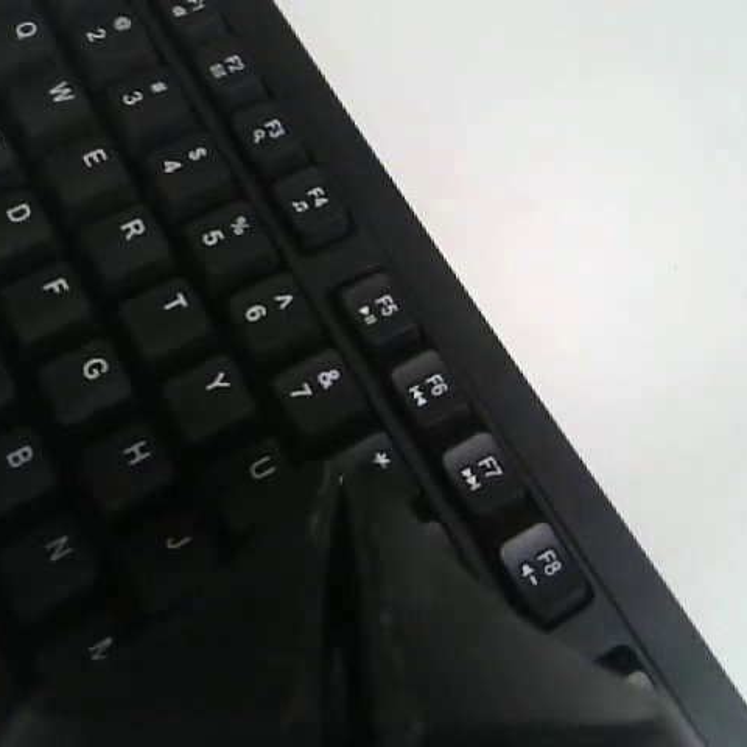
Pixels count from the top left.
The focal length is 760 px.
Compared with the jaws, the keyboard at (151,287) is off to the left.
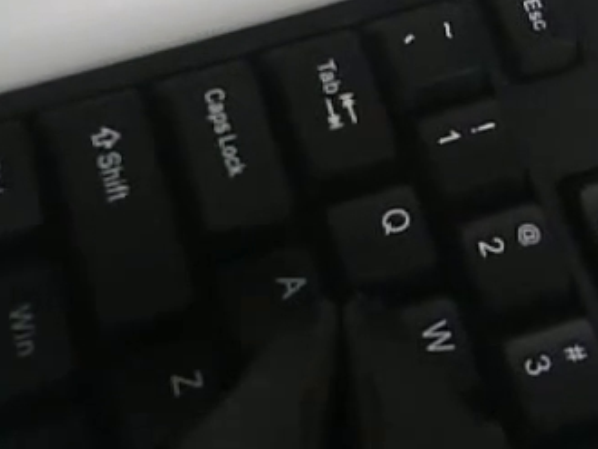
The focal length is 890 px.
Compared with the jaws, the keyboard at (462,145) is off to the right.
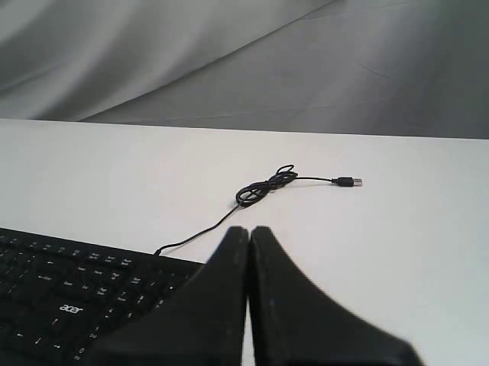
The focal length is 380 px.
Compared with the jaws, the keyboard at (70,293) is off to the left.
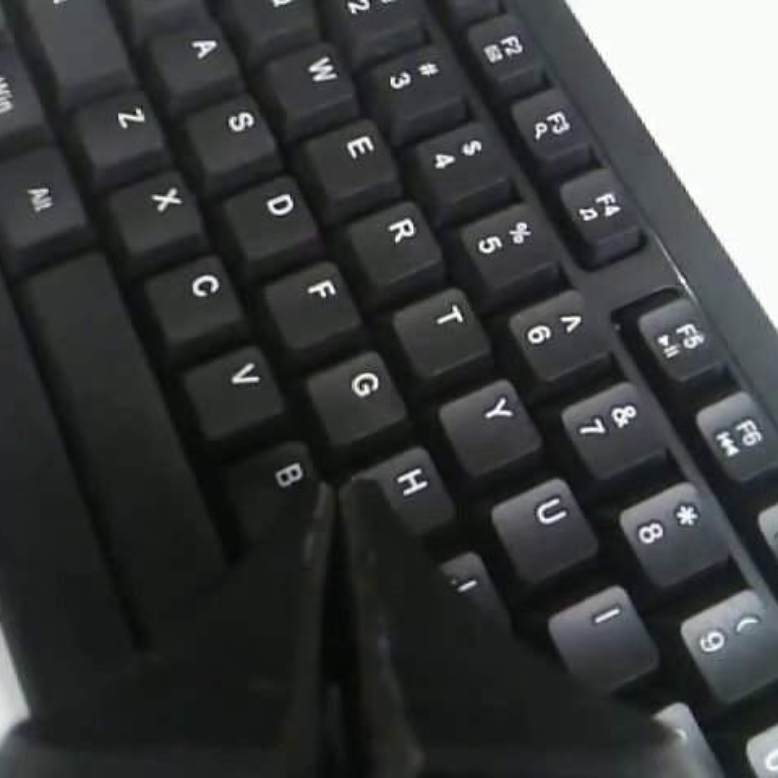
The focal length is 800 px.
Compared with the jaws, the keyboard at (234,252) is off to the left.
